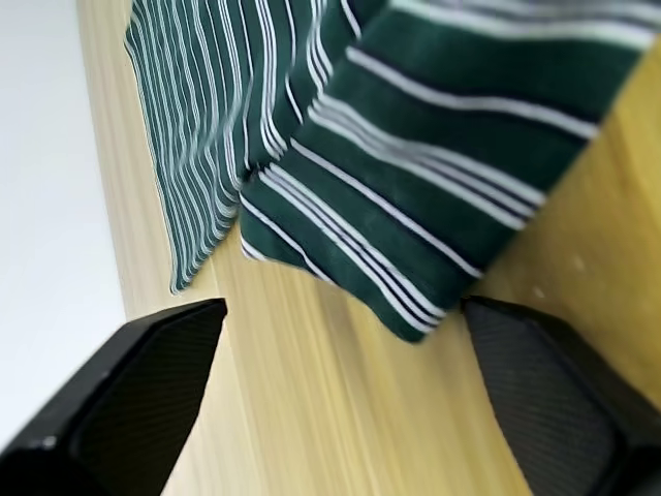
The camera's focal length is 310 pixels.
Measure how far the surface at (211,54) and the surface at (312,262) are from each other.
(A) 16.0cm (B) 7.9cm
A
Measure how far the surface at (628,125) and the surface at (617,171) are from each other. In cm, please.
1.1cm
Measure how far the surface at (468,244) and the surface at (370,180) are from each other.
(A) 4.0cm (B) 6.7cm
A
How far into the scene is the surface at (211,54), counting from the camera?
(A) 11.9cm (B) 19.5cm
B
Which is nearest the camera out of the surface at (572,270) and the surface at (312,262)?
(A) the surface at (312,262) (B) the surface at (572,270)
B
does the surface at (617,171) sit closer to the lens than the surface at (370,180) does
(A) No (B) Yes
B
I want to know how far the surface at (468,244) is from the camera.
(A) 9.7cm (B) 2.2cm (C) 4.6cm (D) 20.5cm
A
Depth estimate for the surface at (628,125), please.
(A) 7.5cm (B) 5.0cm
A
